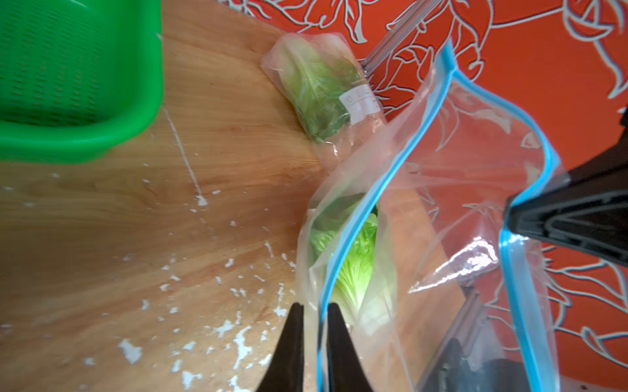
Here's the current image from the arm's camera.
For the hand to aim right at the white label, up or down according to its camera?
=> up
The gripper must shift which way to line up with the white label, left or right?
=> right
With 20 in more along my pointing direction, would I still be short of the white label?
=> No
